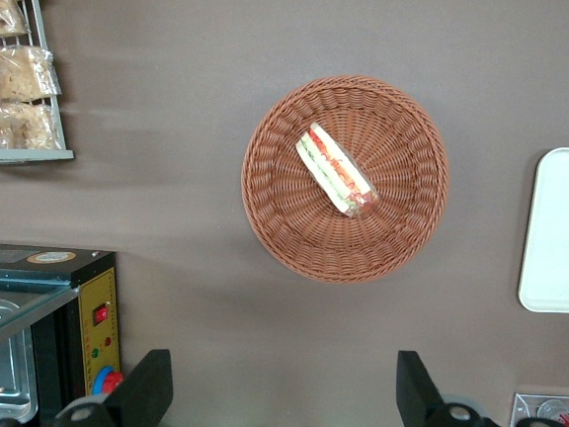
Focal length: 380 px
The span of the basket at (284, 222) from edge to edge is 292 millimetres.
